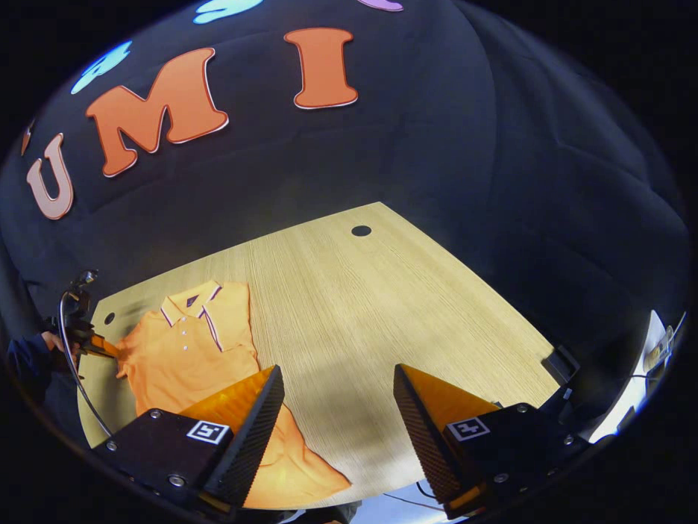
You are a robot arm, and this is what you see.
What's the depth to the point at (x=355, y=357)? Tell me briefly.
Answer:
Depth: 33.9 centimetres.
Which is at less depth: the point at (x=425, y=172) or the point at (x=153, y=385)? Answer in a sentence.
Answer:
That would be the point at (x=153, y=385).
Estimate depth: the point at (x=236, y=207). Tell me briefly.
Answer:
Close to 57.1 centimetres.
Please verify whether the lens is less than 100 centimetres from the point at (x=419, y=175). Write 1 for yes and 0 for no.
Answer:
1
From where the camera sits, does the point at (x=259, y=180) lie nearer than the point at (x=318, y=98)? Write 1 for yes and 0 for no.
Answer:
0
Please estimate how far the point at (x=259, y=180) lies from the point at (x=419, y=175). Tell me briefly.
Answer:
Around 45.5 centimetres.
